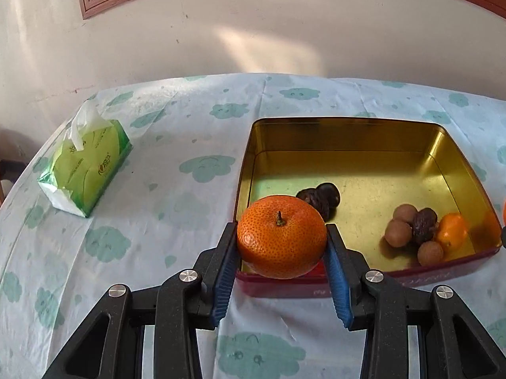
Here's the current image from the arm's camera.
[request] Say the depth of the wrinkled dark fruit near 328,191.
[reply] It's 22.5 centimeters away.
[request] How wide do my fingers need to spread to hold the orange near 282,234?
[reply] About 3.9 centimeters.
[request] For this photo, is the green tissue pack or the orange near 282,234 closer to the camera?
[reply] The orange is nearer the lens.
[request] What is the true 3D distance from the green tissue pack near 95,146 to the orange near 282,234?
[reply] Close to 29.5 centimeters.
